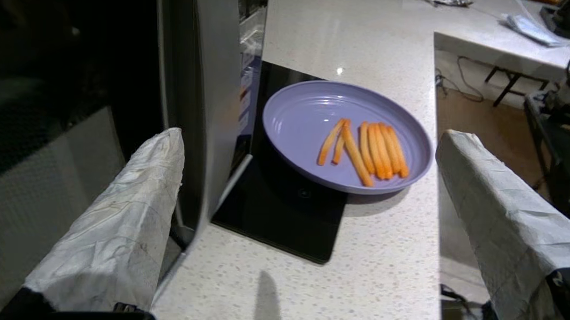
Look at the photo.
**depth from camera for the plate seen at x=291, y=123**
Approx. 42.4cm

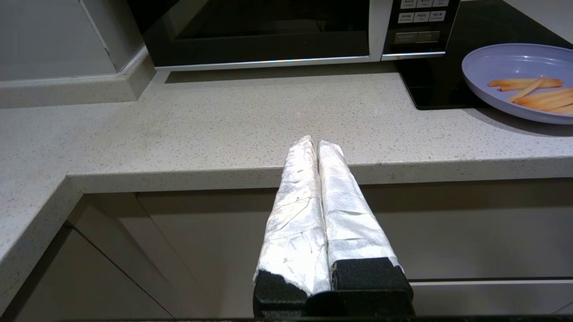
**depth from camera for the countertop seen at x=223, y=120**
Approx. 42.7cm

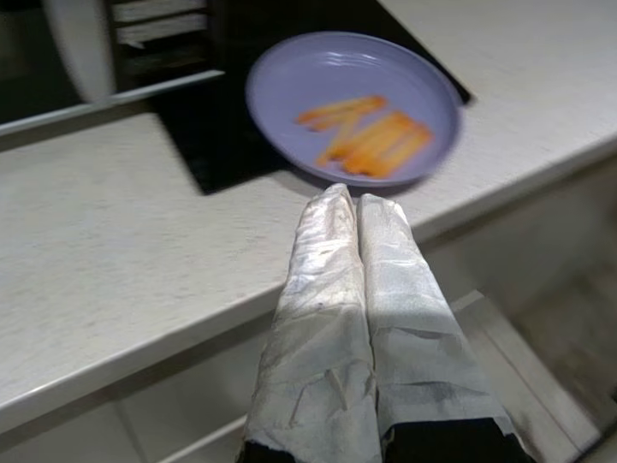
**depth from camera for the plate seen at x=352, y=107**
Approx. 52.9cm

